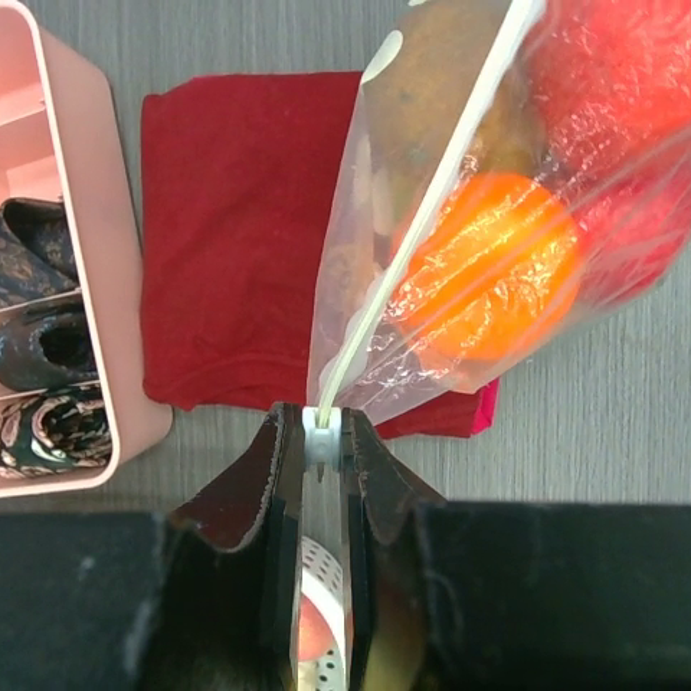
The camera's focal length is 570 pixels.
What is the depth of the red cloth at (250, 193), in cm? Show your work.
Actual size ≈ 21.4 cm
Opposite edges: (250, 77), (250, 406)
Size in the image = 406 - 77 = 329 px
Distance = focal length * actual size / size in the image = 570 * 21.4 / 329 = 37.1 cm
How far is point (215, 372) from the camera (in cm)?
38.0
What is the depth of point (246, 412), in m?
0.410
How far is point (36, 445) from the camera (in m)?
0.350
